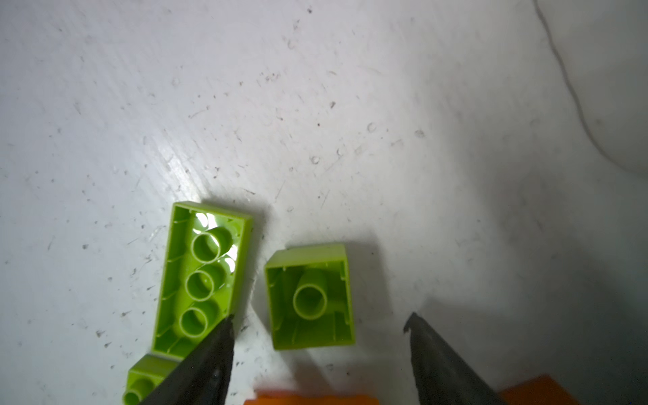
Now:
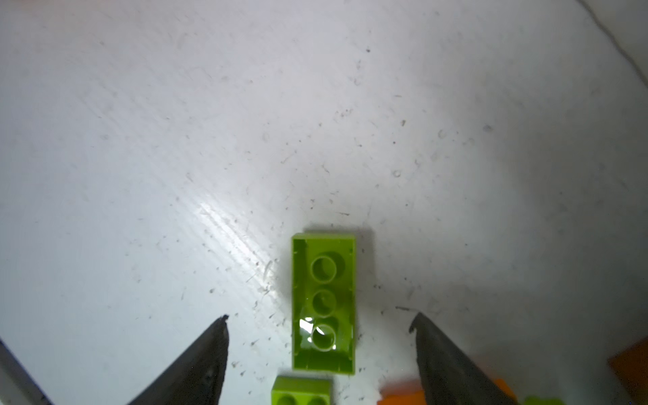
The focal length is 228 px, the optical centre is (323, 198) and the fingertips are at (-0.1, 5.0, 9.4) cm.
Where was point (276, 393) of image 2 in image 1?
[133, 373]
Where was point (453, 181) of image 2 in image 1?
[372, 182]
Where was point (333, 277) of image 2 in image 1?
[215, 258]
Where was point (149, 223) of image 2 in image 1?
[20, 152]
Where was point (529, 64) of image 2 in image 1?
[476, 73]
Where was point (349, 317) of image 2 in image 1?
[229, 305]
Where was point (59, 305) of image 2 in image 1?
out of view
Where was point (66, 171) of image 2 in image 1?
out of view
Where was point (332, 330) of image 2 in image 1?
[204, 316]
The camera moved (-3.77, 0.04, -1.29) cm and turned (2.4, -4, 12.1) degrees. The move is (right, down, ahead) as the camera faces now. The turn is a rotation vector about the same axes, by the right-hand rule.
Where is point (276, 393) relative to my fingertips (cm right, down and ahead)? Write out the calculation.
Match in image 1: (133, 373)
Lens distortion: small
With the camera's turn undone = (133, 373) rotated by (-2.4, 4, -12.1) degrees = (193, 414)
Parallax in x = 193 - 276 = -83 px
Pixels from centre = 193 - 323 = -130 px
Depth = (focal length * move right - pixels from centre * move ahead) / parallax = (228 * (-3.77) - (-130) * (-1.29)) / (-83) = (-859.56 - 167.7) / (-83) = -1027.26 / (-83) = 12.4 cm
Right of the camera ≈ -2.6 cm
Down from the camera ≈ 10.0 cm
From the fingertips = (right, down, depth) - fingertips = (-2.6, 10.0, 12.4) - (-0.1, 5.0, 9.4) = (-2.5, 5.0, 3.0) cm
Would the fingertips close on that exact spot? no
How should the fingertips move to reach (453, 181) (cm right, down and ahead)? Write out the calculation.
Match in image 1: (372, 182)
Lens distortion: small
With the camera's turn undone = (372, 182) rotated by (-2.4, 4, -12.1) degrees = (385, 180)
Parallax in x = 385 - 453 = -68 px
Pixels from centre = 385 - 323 = 62 px
Depth = (focal length * move right - pixels from centre * move ahead) / parallax = (228 * (-3.77) - 62 * (-1.29)) / (-68) = (-859.56 - (-79.98)) / (-68) = -779.58 / (-68) = 11.5 cm
Right of the camera = (x - centre x) * depth / focal length = (453 - 323) * 11.5 / 228 = 6.6 cm
Down from the camera = (y - centre y) * depth / focal length = (181 - 198) * 11.5 / 228 = -0.9 cm
From the fingertips = (right, down, depth) - fingertips = (6.6, -0.9, 11.5) - (-0.1, 5.0, 9.4) = (6.7, -5.9, 2.1) cm
Would the fingertips close on that exact spot? no
